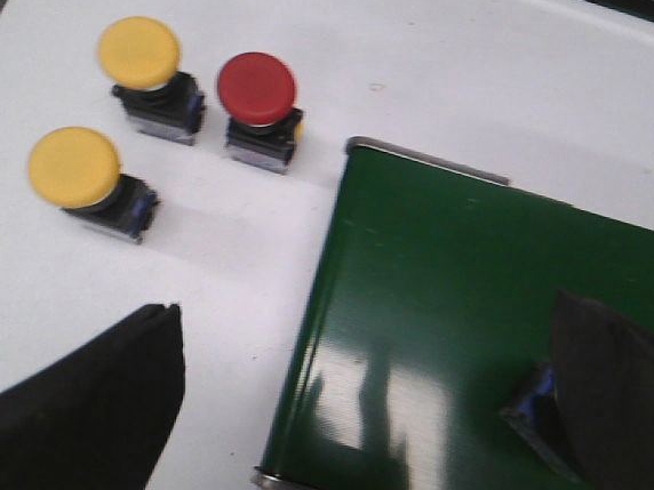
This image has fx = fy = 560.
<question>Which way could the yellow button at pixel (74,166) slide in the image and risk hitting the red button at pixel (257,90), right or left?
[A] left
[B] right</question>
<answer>[B] right</answer>
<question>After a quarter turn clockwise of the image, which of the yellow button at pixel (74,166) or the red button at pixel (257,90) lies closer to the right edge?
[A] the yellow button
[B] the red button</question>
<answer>[B] the red button</answer>
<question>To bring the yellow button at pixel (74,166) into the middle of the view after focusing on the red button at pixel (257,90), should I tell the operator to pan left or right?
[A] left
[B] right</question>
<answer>[A] left</answer>
